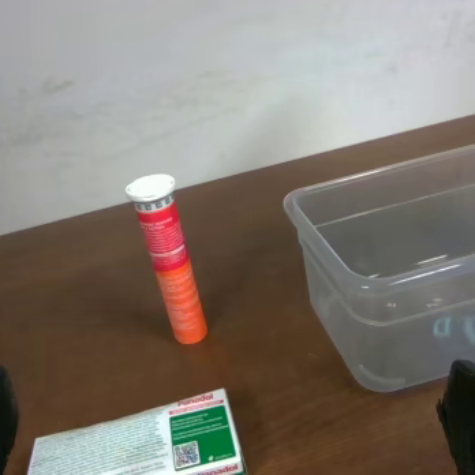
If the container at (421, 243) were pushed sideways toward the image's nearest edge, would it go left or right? right
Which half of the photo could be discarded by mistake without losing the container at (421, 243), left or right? left
